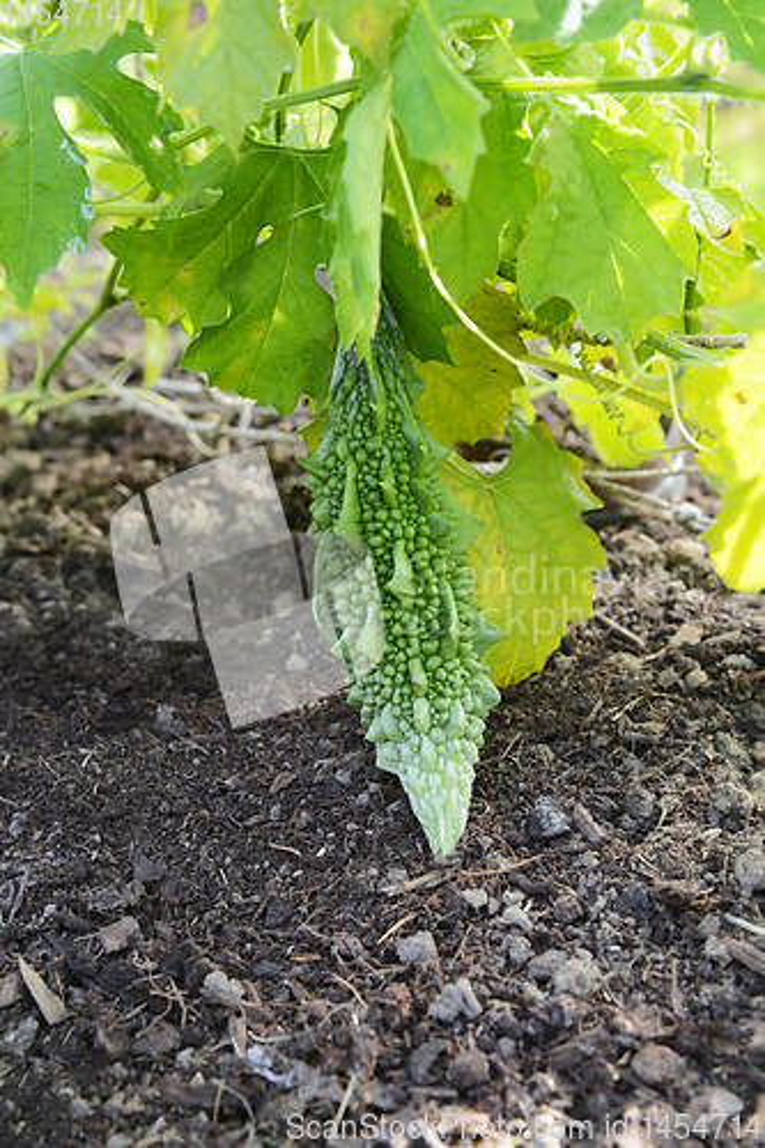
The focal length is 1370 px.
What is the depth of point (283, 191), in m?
0.502
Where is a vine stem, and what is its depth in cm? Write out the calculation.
Location: (86, 322)
Edges: (40, 389), (120, 262)
Span in pixels = sqrt((120 - 40)**2 + (389 - 262)**2) = 150 px
Real span ~ 6.5 cm
Distance = focal length * real span / span in pixels = 1370 * 6.5 / 150 = 59.4 cm
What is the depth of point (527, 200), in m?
0.469
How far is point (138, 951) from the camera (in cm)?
46.8
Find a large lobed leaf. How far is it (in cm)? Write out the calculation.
Location: (529, 547)
Edges: (520, 414), (531, 673)
Span in pixels = sqrt((531 - 520)**2 + (673 - 414)**2) = 259 px
Real span ~ 10.4 cm
Distance = focal length * real span / span in pixels = 1370 * 10.4 / 259 = 55.0 cm
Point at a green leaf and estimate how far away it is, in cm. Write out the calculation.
Location: (359, 216)
Edges: (348, 345), (377, 81)
Span in pixels = sqrt((377 - 348)**2 + (345 - 81)**2) = 266 px
Real span ~ 7.7 cm
Distance = focal length * real span / span in pixels = 1370 * 7.7 / 266 = 39.7 cm
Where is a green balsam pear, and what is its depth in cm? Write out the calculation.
Location: (403, 584)
Edges: (384, 308), (449, 850)
Span in pixels = sqrt((449 - 384)**2 + (850 - 308)**2) = 546 px
Real span ~ 18.8 cm
Distance = focal length * real span / span in pixels = 1370 * 18.8 / 546 = 47.2 cm
